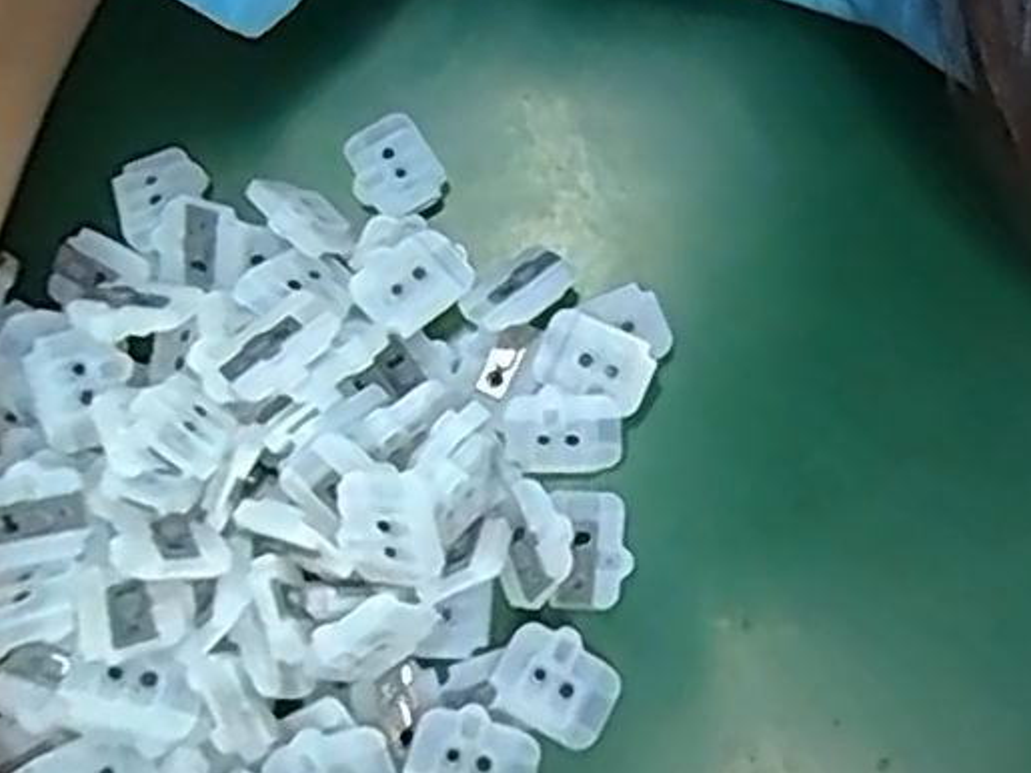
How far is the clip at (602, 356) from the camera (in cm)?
22.6
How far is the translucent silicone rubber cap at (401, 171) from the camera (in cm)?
24.3
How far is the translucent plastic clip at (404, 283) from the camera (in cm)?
22.7
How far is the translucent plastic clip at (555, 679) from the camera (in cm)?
21.1
